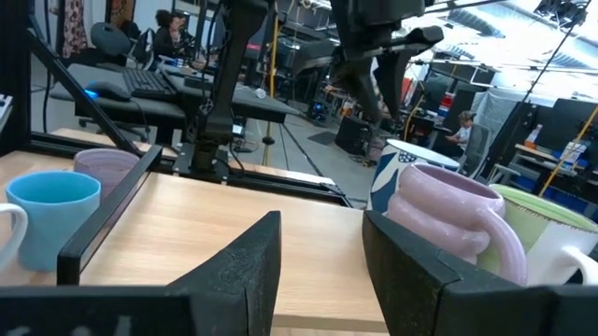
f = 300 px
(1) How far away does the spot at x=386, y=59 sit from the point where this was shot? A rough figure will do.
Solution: About 15 in from the camera.
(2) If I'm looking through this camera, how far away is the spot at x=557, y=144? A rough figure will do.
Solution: I'd say 102 in.
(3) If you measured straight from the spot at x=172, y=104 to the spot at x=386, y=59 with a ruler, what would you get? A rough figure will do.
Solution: It's about 33 in.
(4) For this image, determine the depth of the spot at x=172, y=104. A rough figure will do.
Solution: Close to 40 in.
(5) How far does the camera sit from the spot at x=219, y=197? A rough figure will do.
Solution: I'd say 14 in.
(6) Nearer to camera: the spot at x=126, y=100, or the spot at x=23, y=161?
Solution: The spot at x=23, y=161 sits closer.
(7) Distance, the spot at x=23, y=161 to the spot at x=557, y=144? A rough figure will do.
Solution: My estimate is 135 in.
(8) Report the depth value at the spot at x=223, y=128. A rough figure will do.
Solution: Roughly 26 in from the viewpoint.
